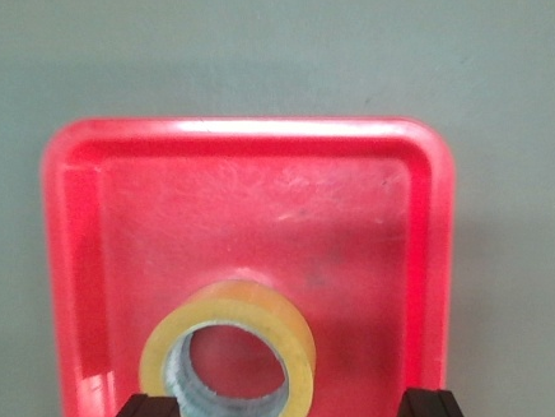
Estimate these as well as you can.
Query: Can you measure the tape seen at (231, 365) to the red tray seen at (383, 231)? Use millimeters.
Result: 149 millimeters
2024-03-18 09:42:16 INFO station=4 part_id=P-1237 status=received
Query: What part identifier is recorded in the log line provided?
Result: P-1237
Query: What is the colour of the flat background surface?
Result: Greyish green
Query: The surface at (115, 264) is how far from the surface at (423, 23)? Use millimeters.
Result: 269 millimeters
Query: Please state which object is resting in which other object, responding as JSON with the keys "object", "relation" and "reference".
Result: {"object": "roll of tape", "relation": "in", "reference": "red tray"}
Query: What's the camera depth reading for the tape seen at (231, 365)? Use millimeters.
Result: 361 millimeters
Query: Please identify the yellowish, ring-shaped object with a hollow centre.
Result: It is a roll of tape.
